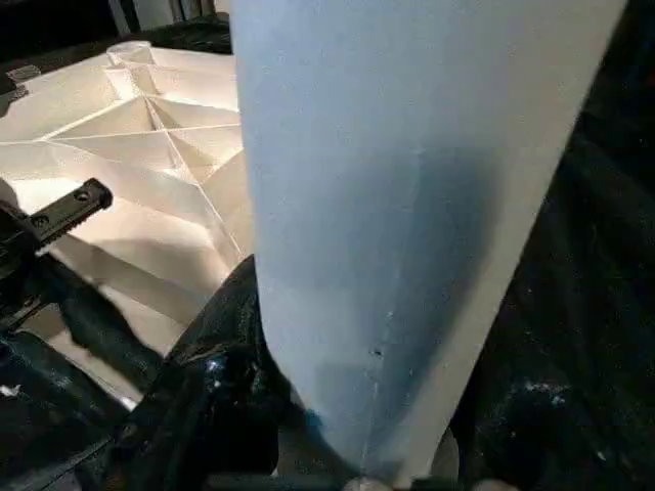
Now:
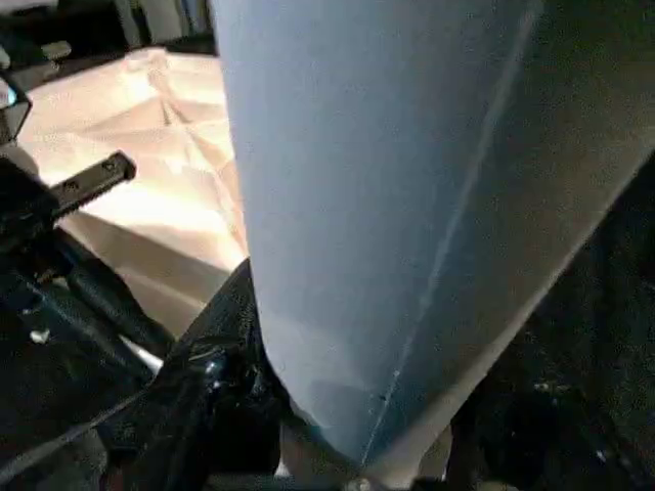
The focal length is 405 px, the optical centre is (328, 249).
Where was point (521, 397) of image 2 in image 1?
on the gripper
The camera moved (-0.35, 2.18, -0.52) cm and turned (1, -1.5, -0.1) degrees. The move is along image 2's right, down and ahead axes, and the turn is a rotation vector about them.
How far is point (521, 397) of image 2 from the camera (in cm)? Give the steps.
Same point in image 1: it moves with the camera, so can't triangulate
Depth by eye ≈ 6.7 cm
